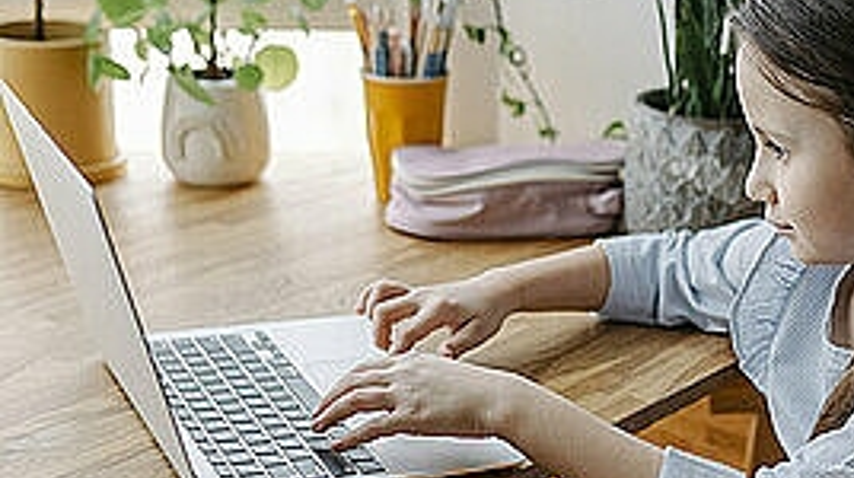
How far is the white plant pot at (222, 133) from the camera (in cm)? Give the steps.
Edges: (214, 77), (214, 192)
Physical span ≈ 11.5 cm
Span in pixels = 192 − 77 = 115 px
Focal length ≈ 1900 px
Depth = focal length × physical span / span in pixels = 1900 × 11.5 / 115 = 190.0 cm
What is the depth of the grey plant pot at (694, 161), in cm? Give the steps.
Edges: (660, 89), (660, 232)
Physical span ≈ 13.3 cm
Span in pixels = 232 − 89 = 143 px
Depth = focal length × physical span / span in pixels = 1900 × 13.3 / 143 = 176.7 cm
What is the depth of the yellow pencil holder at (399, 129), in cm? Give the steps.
Edges: (384, 77), (384, 206)
Physical span ≈ 12.9 cm
Span in pixels = 206 − 77 = 129 px
Depth = focal length × physical span / span in pixels = 1900 × 12.9 / 129 = 190.0 cm
